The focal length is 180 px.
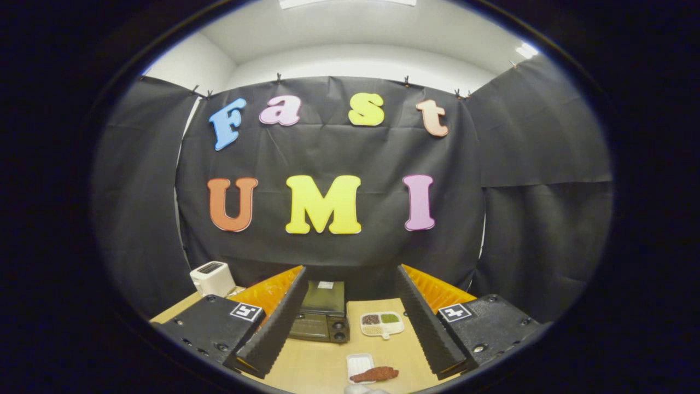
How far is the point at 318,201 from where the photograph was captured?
2.582 ft

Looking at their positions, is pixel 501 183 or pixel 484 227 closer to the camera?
pixel 501 183

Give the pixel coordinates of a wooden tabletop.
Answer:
(322,366)

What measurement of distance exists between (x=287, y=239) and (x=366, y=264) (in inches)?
15.16

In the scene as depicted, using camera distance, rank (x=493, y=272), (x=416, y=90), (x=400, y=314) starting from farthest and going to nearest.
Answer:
(x=416, y=90) → (x=493, y=272) → (x=400, y=314)

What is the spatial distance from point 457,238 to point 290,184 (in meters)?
0.898

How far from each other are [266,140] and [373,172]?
1.895ft

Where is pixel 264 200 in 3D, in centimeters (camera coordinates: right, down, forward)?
(-42.8, 0.1, 75.6)

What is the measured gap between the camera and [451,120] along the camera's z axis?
822 millimetres

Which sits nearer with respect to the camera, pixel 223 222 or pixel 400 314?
pixel 400 314

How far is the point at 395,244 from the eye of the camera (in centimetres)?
77.6

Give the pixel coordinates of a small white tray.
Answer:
(359, 363)

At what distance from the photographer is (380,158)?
81.7 centimetres

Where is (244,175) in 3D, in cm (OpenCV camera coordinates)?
(-55.5, -14.3, 74.8)

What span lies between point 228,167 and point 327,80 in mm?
797

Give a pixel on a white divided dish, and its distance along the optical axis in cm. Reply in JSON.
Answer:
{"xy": [382, 324], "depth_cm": 48.6}

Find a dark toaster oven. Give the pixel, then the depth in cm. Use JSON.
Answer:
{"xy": [321, 312], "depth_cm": 37.2}

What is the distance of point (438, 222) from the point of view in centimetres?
79.9

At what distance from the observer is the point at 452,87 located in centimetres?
84.1

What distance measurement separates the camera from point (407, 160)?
811 mm

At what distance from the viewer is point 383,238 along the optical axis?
2.548 ft

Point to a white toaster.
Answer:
[213,278]
